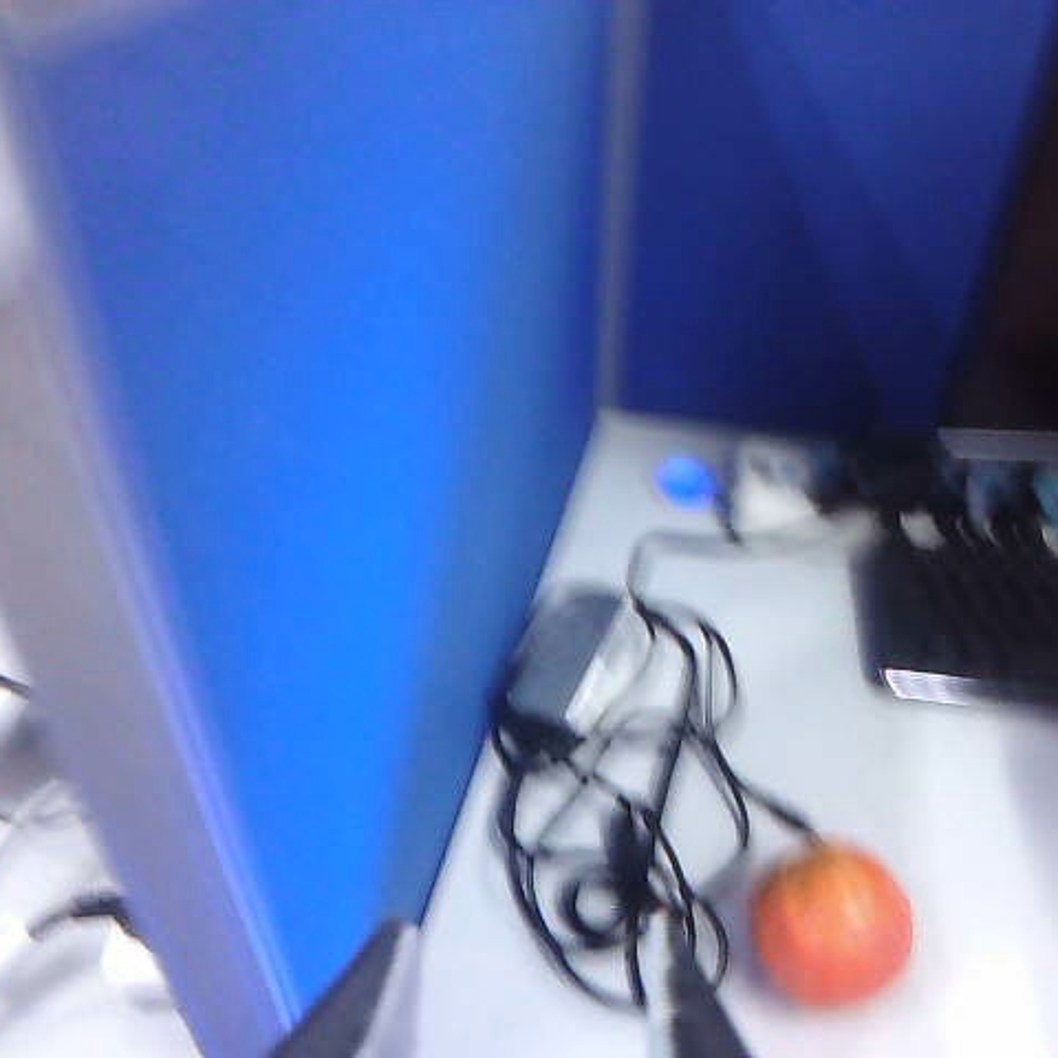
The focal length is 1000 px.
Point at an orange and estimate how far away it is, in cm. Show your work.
Pixel: (834, 926)
Endpoints: (759, 973), (898, 880)
Span in the image = sqrt((898 - 759)^2 + (973 - 880)^2) = 167 px
Actual span: about 7.7 cm
Distance from the camera = focal length * actual span / span in the image = 1000 * 7.7 / 167 = 46.1 cm
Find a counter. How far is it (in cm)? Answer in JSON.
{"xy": [1050, 840], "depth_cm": 55.8}
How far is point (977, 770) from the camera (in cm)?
59.4
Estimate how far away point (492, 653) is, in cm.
58.1
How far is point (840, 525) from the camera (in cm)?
73.4
